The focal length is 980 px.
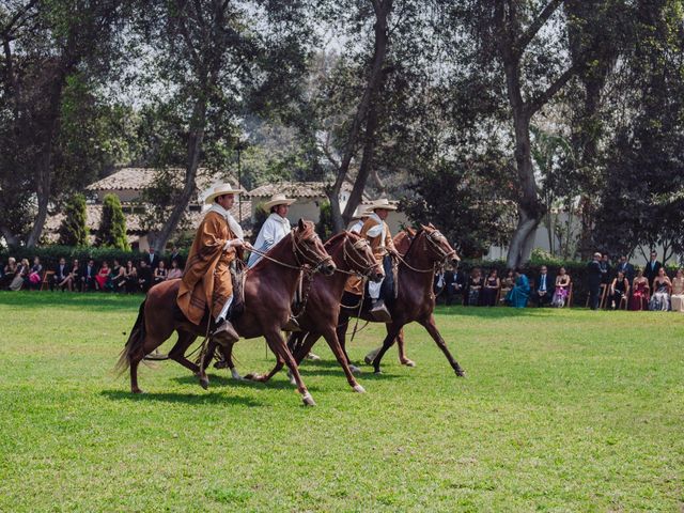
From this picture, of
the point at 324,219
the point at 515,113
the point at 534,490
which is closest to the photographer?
the point at 534,490

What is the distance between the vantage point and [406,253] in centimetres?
1537

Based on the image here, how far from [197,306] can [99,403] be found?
1.63 metres

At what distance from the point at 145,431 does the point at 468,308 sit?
75.9ft

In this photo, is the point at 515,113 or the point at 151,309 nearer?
the point at 151,309

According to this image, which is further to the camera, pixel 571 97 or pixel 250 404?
pixel 571 97

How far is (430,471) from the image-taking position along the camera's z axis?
8.41 m

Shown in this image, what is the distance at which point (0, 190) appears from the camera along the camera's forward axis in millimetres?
43938

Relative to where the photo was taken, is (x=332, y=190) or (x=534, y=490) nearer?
(x=534, y=490)

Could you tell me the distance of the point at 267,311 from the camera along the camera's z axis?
1220cm

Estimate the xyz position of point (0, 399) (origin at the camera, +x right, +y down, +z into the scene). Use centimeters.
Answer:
(-406, 170, 1162)

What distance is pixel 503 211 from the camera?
41594 mm

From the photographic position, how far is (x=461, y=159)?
37.0 meters

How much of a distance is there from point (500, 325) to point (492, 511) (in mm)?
17938

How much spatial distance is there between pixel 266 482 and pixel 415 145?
1177 inches

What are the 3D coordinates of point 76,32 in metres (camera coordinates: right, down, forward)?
(-9.35, -7.88, 34.41)

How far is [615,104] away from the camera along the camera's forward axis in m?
35.7

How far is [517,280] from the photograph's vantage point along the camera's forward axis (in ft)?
109

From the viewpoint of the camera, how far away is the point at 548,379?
47.0 feet

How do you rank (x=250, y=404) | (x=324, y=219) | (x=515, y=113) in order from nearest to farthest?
(x=250, y=404)
(x=515, y=113)
(x=324, y=219)

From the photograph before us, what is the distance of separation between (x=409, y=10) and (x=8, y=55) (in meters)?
17.4

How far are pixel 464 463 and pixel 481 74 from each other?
26637 millimetres

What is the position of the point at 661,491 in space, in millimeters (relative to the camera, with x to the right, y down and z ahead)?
(2609, 1919, 7992)
